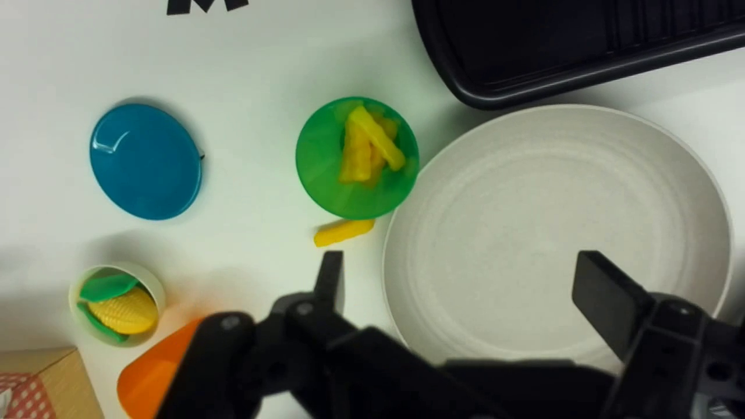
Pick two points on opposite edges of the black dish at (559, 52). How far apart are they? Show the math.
Physical size ≈ 18.2 cm
Opposite edges: (428, 54), (712, 54)
Size in pixels = 712 - 428 = 284 px
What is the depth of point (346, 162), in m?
0.314
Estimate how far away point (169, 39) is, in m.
0.334
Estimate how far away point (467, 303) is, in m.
0.370
